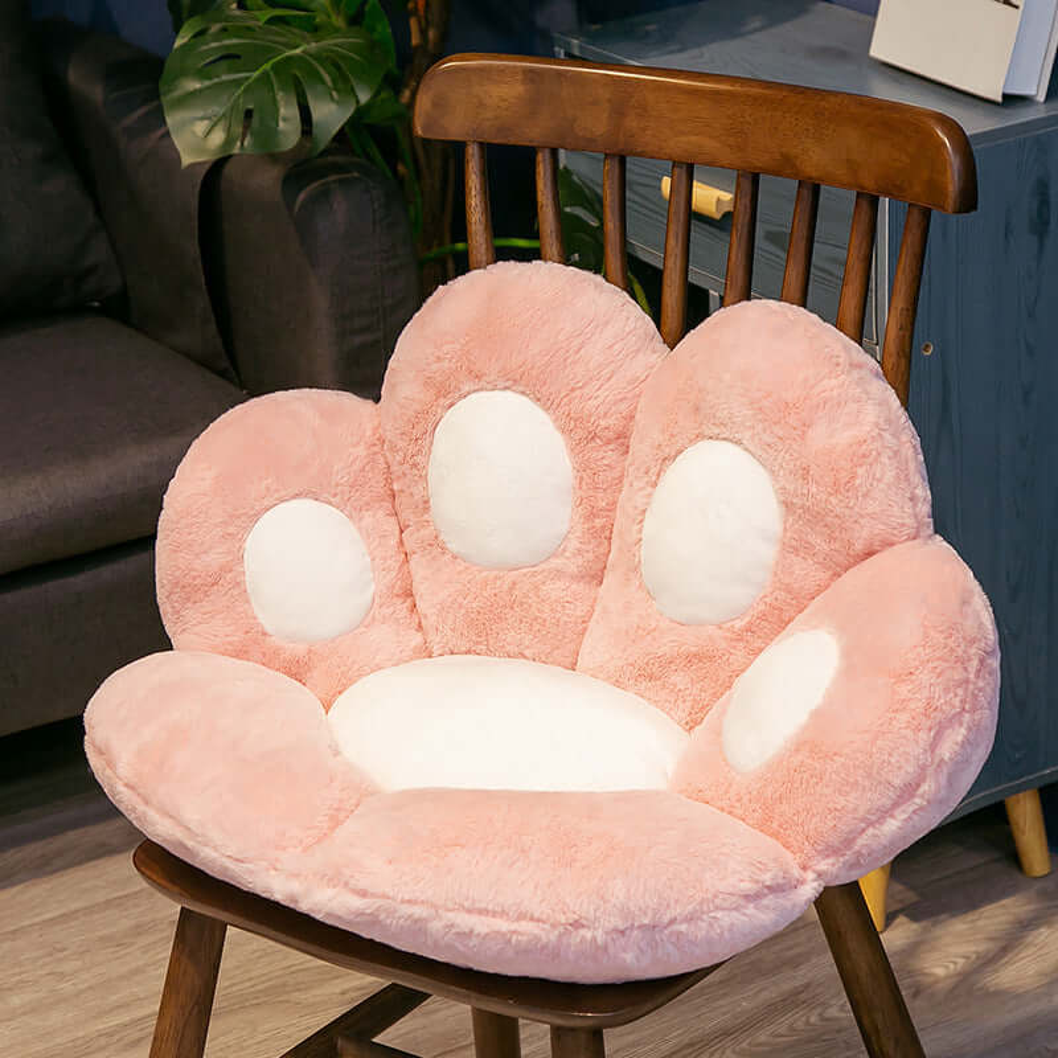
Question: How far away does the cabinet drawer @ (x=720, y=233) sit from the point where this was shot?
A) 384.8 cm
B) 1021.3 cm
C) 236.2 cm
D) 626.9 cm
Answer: C

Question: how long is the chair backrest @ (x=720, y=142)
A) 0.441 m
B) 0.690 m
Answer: A

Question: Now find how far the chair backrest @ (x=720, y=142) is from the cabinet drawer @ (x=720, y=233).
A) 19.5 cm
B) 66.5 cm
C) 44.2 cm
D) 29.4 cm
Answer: C

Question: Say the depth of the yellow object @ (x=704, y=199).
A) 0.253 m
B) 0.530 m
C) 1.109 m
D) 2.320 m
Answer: D

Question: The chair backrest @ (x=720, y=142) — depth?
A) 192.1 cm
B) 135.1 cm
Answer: A

